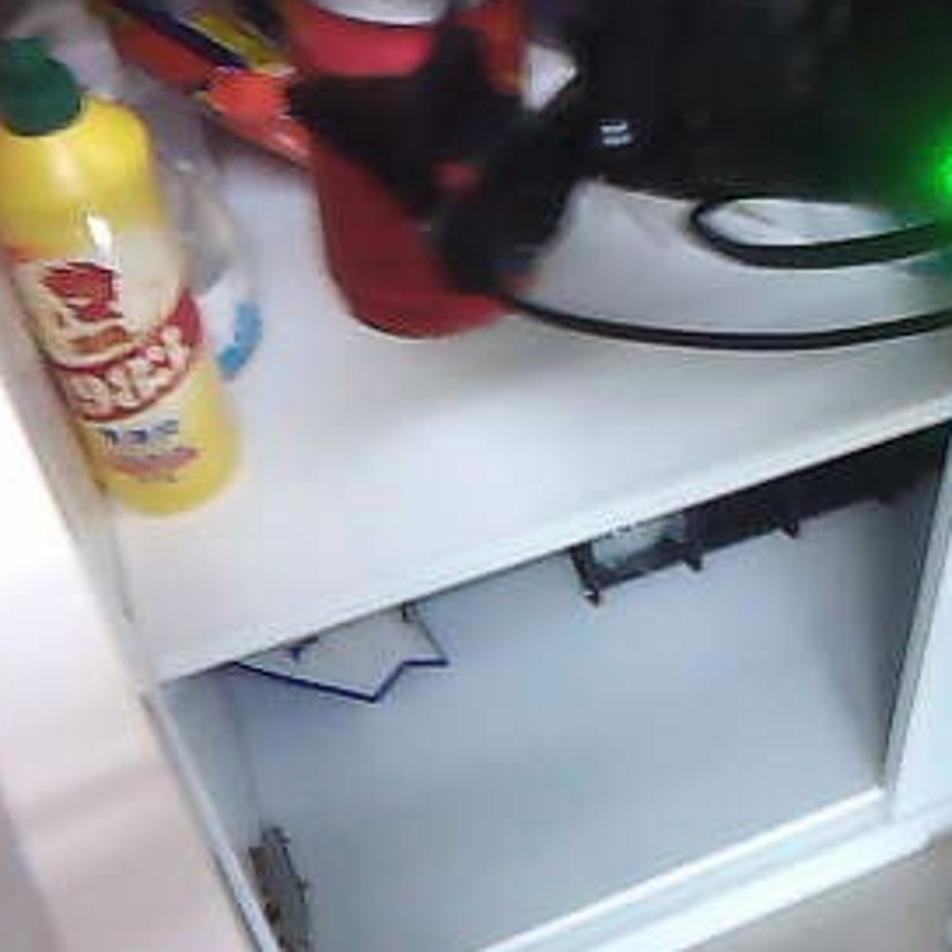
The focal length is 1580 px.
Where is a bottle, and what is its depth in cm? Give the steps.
Pixel: (64, 183)
Opposite edges: (25, 306), (175, 240)
Size in pixels = sqrt((175 - 25)^2 + (306 - 240)^2) = 164 px
Physical size: about 5.9 cm
Depth = focal length * physical size / size in pixels = 1580 * 5.9 / 164 = 56.8 cm
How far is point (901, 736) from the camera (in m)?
0.987
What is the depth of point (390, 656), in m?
1.120
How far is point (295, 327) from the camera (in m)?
0.778
